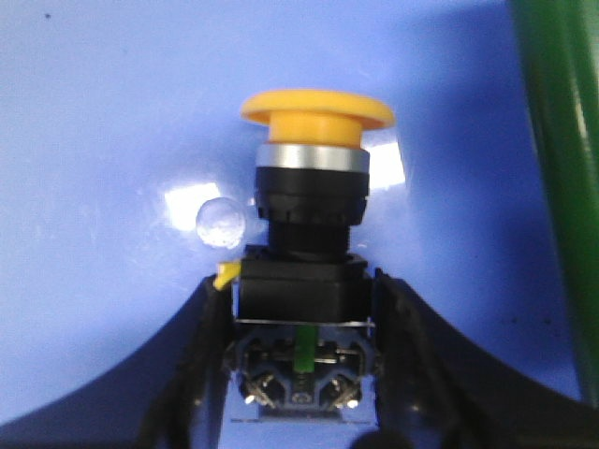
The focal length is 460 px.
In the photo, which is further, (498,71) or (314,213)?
(498,71)

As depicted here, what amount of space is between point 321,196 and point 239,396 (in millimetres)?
65

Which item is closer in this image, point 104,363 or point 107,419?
point 107,419

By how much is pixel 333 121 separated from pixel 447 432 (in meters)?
0.070

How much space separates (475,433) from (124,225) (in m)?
0.116

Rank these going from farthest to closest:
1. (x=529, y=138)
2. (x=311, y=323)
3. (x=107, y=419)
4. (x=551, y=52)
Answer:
(x=529, y=138)
(x=311, y=323)
(x=551, y=52)
(x=107, y=419)

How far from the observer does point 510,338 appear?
145mm

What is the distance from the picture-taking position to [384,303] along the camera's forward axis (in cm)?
11.5

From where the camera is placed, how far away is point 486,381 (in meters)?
0.074

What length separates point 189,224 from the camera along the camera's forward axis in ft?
0.479

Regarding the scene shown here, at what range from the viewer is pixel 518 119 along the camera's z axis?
14.4 cm

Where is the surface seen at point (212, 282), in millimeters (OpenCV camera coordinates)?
(-22, 20, 115)

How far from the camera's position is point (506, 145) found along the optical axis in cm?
14.4

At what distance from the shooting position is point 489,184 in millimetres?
144

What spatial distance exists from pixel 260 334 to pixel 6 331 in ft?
0.296

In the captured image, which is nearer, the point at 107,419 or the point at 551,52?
the point at 107,419

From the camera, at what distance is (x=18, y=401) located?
0.146m

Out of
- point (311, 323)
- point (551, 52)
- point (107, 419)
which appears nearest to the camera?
point (107, 419)

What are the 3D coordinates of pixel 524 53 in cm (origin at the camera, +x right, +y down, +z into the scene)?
(4.3, -2.9, 8.9)

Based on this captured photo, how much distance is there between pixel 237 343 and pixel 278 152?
0.156 feet

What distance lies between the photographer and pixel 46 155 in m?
0.145

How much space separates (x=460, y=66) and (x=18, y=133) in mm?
140

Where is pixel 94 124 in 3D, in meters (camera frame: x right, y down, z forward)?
(-0.065, -0.025, 0.145)
